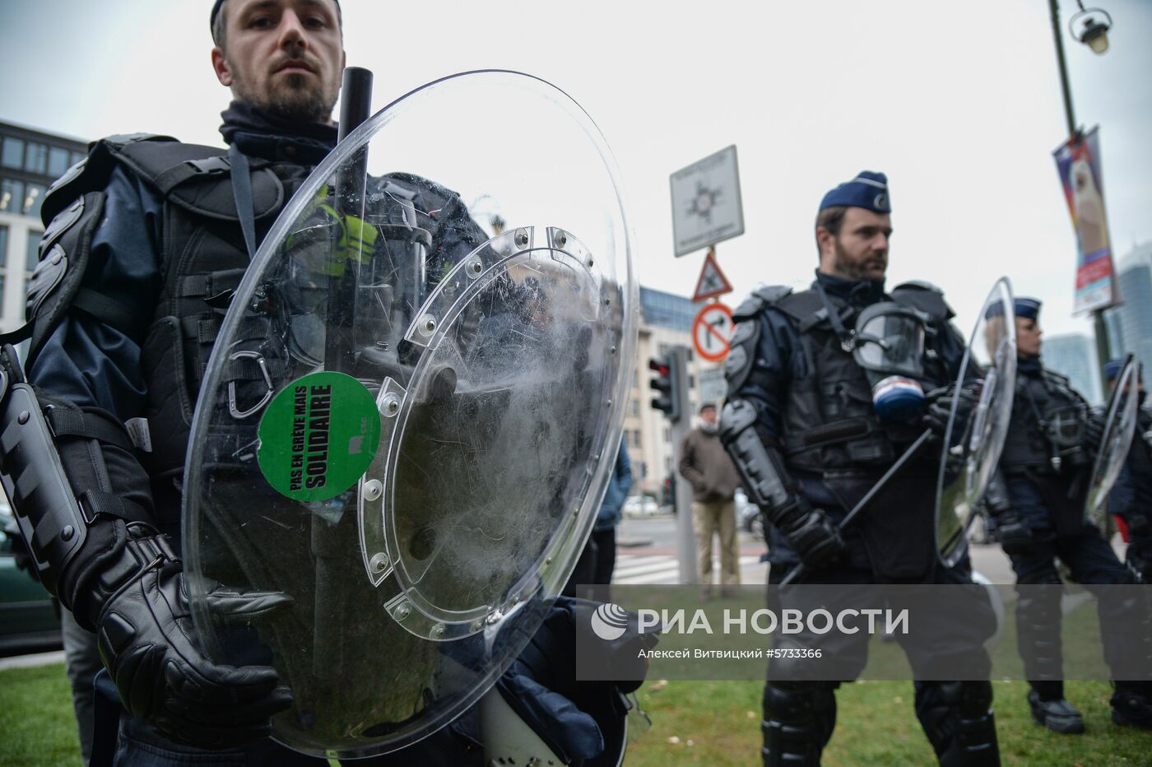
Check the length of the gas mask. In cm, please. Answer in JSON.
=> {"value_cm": 23.7}
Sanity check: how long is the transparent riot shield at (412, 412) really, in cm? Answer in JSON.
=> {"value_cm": 66.9}
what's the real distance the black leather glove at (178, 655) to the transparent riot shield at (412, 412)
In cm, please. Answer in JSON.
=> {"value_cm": 28.4}
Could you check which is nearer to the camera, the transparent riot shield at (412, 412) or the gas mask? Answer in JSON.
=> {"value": "transparent riot shield"}
